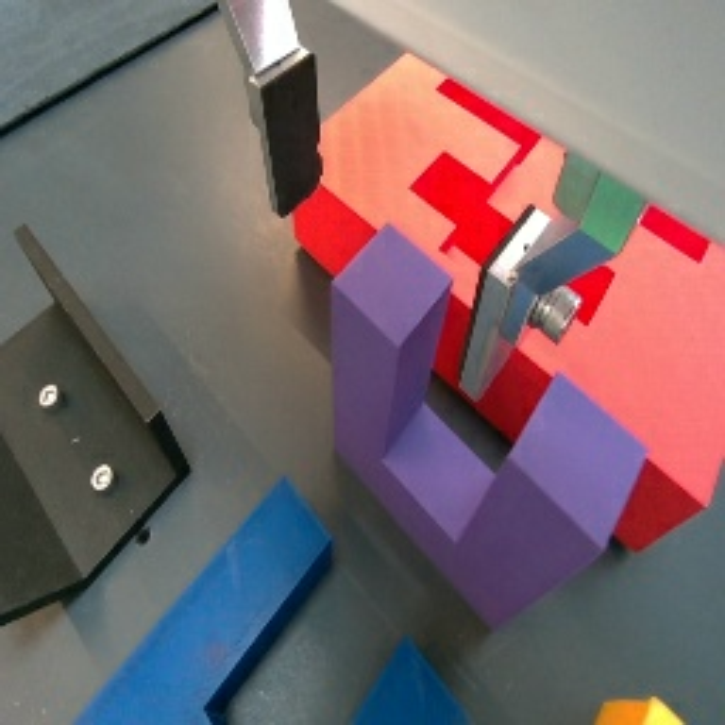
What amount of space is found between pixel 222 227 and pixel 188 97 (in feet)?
0.39

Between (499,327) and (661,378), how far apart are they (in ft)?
0.40

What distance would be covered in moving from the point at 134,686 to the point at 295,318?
0.519 ft

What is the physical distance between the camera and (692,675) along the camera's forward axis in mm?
192

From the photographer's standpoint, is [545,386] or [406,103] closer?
[545,386]

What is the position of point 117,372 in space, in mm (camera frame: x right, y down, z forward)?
(-102, 3, 189)

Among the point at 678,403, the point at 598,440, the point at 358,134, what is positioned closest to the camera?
the point at 598,440

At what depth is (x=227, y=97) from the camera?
35.5cm

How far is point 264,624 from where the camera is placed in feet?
0.55

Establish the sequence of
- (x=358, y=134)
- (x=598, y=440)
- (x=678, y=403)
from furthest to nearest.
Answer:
(x=358, y=134), (x=678, y=403), (x=598, y=440)

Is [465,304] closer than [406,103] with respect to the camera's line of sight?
Yes

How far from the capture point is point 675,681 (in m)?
0.19

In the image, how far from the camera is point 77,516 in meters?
0.20

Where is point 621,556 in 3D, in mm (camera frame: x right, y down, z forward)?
(130, 71, 212)

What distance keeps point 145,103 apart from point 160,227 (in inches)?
4.32

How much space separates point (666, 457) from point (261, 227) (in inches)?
9.51

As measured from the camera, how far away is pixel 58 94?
34.4 cm

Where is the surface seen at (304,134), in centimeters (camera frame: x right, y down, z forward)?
(-1.4, -4.9, 12.6)

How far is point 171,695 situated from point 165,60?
0.37 m

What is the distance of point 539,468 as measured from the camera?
123mm

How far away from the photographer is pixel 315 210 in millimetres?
251

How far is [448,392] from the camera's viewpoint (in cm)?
24.7

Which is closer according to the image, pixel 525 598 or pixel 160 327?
pixel 525 598
